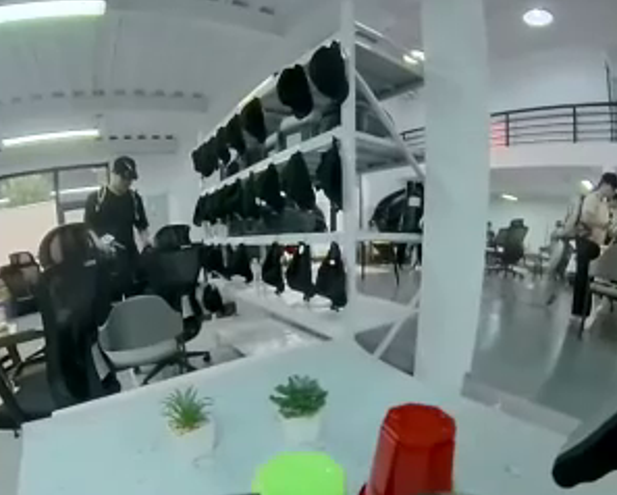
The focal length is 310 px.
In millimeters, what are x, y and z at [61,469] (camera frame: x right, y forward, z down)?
(-343, 290, 264)

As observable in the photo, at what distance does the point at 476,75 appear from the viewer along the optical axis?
1322 mm

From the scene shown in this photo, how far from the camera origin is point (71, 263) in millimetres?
1078

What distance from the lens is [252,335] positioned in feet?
9.072

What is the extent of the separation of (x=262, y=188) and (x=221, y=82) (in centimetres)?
279.6

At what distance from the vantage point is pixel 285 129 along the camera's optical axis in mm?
1813

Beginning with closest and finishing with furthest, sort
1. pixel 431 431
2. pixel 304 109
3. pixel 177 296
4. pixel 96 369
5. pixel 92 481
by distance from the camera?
pixel 431 431 → pixel 92 481 → pixel 96 369 → pixel 304 109 → pixel 177 296

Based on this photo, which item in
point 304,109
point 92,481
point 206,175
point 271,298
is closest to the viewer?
point 92,481

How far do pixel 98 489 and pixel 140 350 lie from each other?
144.4 cm

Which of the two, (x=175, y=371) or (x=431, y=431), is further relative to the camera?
(x=175, y=371)

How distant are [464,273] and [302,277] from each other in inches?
29.56

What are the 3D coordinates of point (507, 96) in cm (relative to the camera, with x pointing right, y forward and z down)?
(400.6, 595.1, -341.0)

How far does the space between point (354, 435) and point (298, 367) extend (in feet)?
0.834

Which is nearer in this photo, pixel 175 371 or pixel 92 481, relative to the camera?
pixel 92 481

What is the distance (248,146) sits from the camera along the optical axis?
2.039 meters

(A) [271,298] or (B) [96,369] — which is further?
(A) [271,298]

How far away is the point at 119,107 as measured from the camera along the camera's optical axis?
3.581 meters

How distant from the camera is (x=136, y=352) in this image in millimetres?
1516

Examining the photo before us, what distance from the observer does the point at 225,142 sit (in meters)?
2.173

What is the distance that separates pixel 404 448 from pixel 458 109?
5.007 ft

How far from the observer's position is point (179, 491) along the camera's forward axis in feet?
0.875

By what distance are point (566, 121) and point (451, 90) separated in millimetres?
6152

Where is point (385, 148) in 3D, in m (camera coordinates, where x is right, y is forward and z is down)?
(0.345, 1.470, -0.467)
